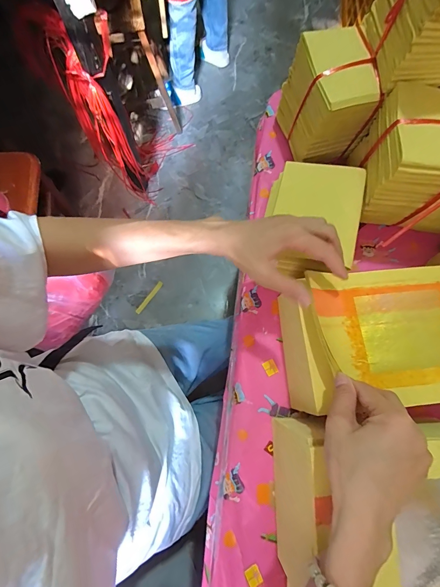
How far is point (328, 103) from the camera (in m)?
0.432
